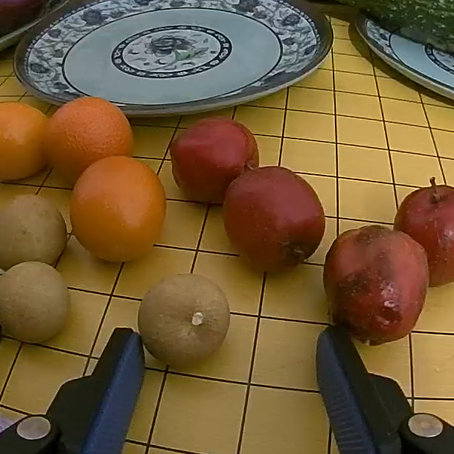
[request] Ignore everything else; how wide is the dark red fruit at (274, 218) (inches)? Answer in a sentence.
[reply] I'd put it at 1.2 inches.
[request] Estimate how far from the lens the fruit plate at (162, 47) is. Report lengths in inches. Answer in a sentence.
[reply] That's 9.7 inches.
